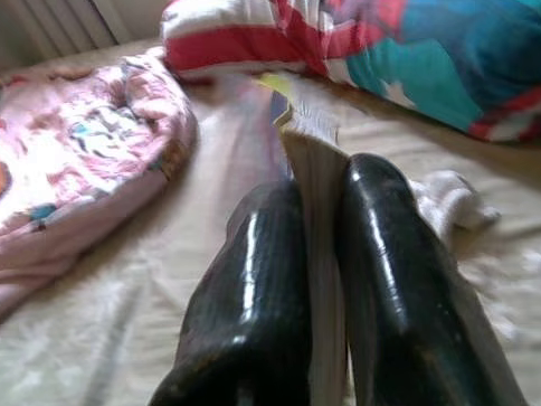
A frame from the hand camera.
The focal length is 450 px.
**Question:** Answer this for the image: the surface at (3, 158) closer to the camera than the thin book located at (312, 154)? Reply YES or NO.
**Answer:** NO

**Question:** How far does the camera sit from the surface at (57, 115) (millimeters)? Tell me briefly.
**Answer:** Close to 1050 mm.

**Question:** Tell me if the surface at (494, 125) is nearer to the camera than 400 mm. Reply YES or NO.
**Answer:** NO

**Question:** What depth does the camera see the surface at (60, 260) at (millimeters)? Tell me briefly.
**Answer:** About 676 mm.

**Question:** Camera distance of the surface at (520, 311) (millimeters)? Tell me briefly.
**Answer:** 421 mm from the camera.

**Question:** Compared with the surface at (205, 290), is the surface at (518, 20) closer to the camera? Reply YES or NO.
**Answer:** NO

